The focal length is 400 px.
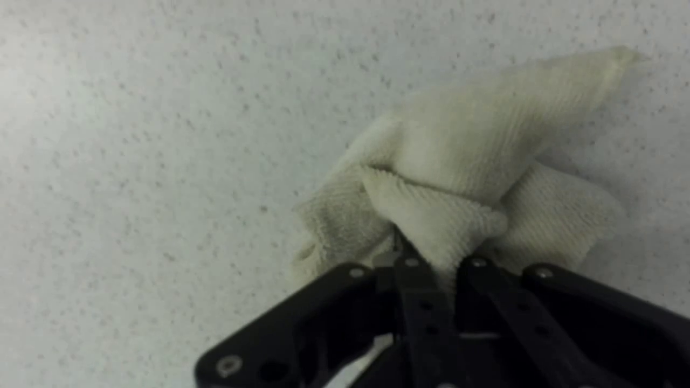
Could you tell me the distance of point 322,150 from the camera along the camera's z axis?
0.17 metres

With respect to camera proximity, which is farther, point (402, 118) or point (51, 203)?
point (51, 203)

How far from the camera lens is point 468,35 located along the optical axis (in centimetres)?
16.3

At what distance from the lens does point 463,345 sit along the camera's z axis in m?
0.09

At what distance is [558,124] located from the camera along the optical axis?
147 mm

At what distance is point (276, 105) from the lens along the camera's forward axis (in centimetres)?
16.8

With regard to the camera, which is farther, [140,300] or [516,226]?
[140,300]

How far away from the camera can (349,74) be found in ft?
0.54

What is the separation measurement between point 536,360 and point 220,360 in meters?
0.07

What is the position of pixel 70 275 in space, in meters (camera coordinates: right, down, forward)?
(-0.127, 0.037, 0.183)

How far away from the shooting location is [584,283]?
115mm

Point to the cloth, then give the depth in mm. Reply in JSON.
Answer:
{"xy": [447, 145], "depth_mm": 140}

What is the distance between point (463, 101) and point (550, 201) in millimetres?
52

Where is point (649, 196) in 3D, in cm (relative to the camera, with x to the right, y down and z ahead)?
(13.9, 0.1, 18.1)

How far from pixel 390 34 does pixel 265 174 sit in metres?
0.08

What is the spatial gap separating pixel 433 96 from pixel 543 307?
0.08 meters

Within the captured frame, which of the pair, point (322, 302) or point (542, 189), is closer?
point (322, 302)

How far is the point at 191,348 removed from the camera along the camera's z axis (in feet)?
0.63
